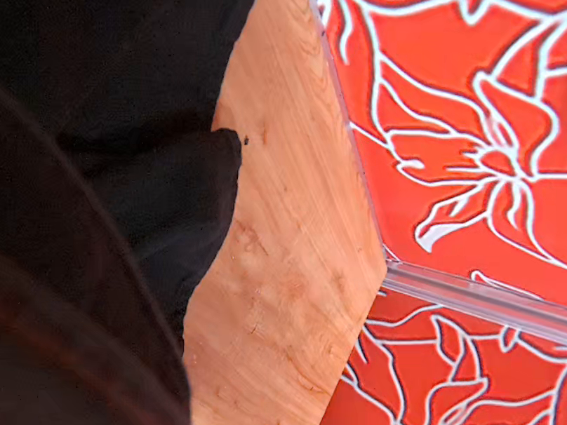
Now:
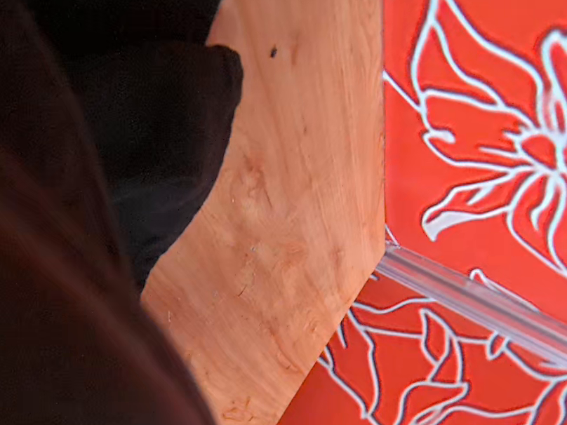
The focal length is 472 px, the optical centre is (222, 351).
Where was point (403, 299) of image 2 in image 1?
[413, 309]
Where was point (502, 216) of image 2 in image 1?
[483, 221]
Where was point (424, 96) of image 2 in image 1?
[388, 135]
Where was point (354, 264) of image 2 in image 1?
[358, 286]
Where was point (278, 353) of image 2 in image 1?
[299, 376]
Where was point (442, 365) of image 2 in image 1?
[460, 365]
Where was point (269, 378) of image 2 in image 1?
[294, 401]
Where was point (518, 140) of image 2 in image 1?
[477, 157]
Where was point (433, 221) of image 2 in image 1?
[425, 235]
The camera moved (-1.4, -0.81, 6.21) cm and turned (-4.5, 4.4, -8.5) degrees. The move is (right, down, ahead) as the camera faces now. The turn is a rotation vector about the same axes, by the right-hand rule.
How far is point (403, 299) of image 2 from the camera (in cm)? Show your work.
Same point in image 1: (413, 309)
Lens distortion: small
Without the rotation = (413, 309) rotated by (4.5, -4.4, 8.5) degrees = (380, 299)
Parallax in x = 380 - 403 = -23 px
Pixels from centre = 380 - 222 = 158 px
Depth = (focal length * move right - pixels from centre * move ahead) / parallax = (472 * (-1.4) - 158 * 6.21) / (-23) = (-660.8 - 981.18) / (-23) = -1641.98 / (-23) = 71.4 cm
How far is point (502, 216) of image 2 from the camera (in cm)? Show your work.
Same point in image 1: (483, 221)
Lens distortion: small, but non-square pixels can throw off triangulation
Depth by eye ≈ 49.5 cm
